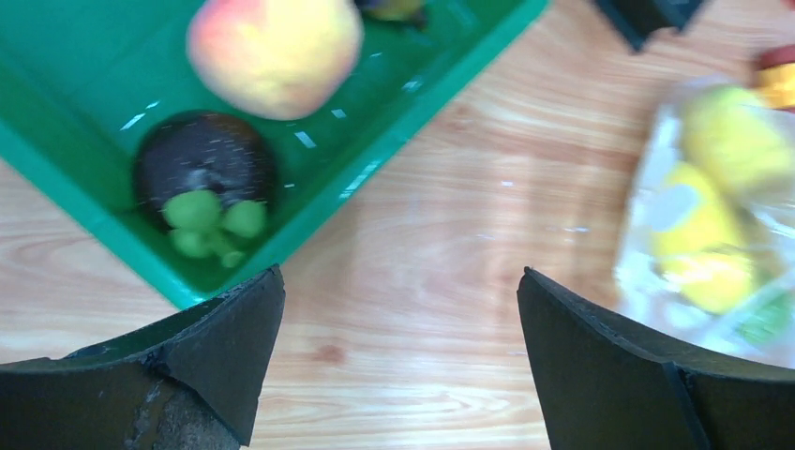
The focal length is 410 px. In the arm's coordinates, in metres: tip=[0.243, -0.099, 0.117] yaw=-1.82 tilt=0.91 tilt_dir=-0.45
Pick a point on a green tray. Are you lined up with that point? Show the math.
Green tray: pixel (97, 79)
Going straight down, the gripper lands at: (357, 254)
Offset right in the picture ≈ -0.139 m
Offset up in the picture ≈ 0.093 m
Picture right, in the arm's axes = (cos(yaw), sin(yaw)) = (cos(-1.82), sin(-1.82)) = (-0.247, -0.969)
Picture up, in the arm's axes = (-sin(yaw), cos(yaw)) = (0.969, -0.247)
Move = offset right × picture right + offset up × picture up = -0.139 × (-0.247, -0.969) + 0.093 × (0.969, -0.247) = (0.124, 0.112) m
Target = tip + move = (0.243, -0.099) + (0.124, 0.112) = (0.367, 0.013) m
Distance to move = √(0.124² + 0.112²) = 0.167 m
Lined up (within 0.02 m)? 0.167 ≥ 0.02, so no
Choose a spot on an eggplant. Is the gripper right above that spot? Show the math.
Eggplant: pixel (205, 183)
Going straight down, the gripper lands at: (357, 254)
Offset right in the picture ≈ -0.075 m
Offset up in the picture ≈ 0.036 m
Picture right, in the arm's axes = (cos(yaw), sin(yaw)) = (cos(-1.82), sin(-1.82)) = (-0.247, -0.969)
Picture up, in the arm's axes = (-sin(yaw), cos(yaw)) = (0.969, -0.247)
Move = offset right × picture right + offset up × picture up = -0.075 × (-0.247, -0.969) + 0.036 × (0.969, -0.247) = (0.053, 0.064) m
Target = tip + move = (0.243, -0.099) + (0.053, 0.064) = (0.296, -0.035) m
Distance to move = √(0.053² + 0.064²) = 0.083 m
Lined up (within 0.02 m)? 0.083 ≥ 0.02, so no
